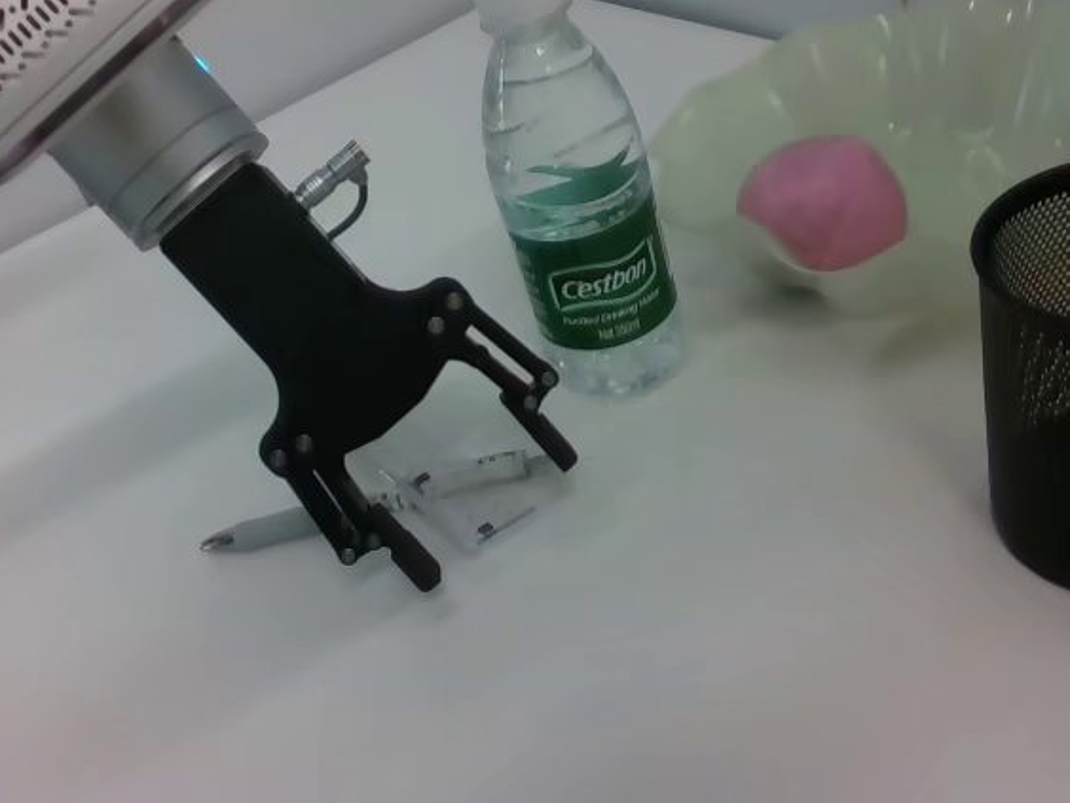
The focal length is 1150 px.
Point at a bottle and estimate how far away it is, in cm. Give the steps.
Location: (577, 196)
Opposite edges: (494, 192), (646, 151)
Apparent span = √((646 - 494)² + (192 - 151)²) = 157 px
Real span ≈ 5.9 cm
Distance from the camera = focal length × real span / apparent span = 1150 × 5.9 / 157 = 43.2 cm
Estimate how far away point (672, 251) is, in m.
0.556
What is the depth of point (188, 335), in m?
0.627
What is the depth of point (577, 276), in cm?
43.9
